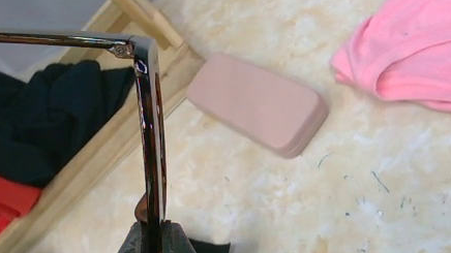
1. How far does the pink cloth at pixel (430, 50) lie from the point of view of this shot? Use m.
It's roughly 0.346 metres from the lens.
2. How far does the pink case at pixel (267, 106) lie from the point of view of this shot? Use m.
It's roughly 0.411 metres from the lens.
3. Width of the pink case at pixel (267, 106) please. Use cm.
That'd be about 7.1 centimetres.
